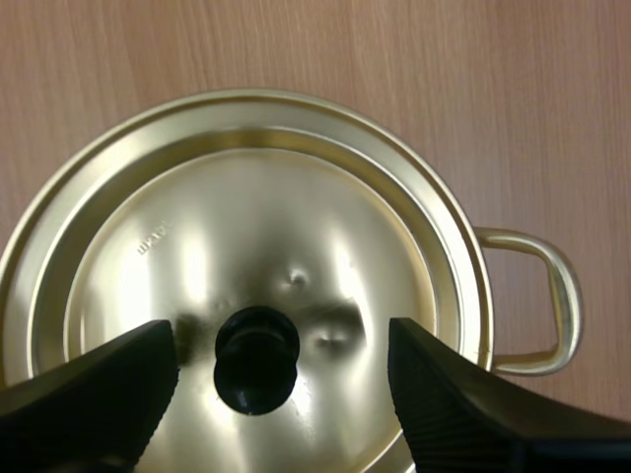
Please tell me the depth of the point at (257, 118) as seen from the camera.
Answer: 13.4 centimetres
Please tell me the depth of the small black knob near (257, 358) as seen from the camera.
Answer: 11.3 centimetres
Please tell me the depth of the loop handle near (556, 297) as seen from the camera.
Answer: 12.8 centimetres
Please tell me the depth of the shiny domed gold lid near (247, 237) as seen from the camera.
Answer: 13.9 centimetres
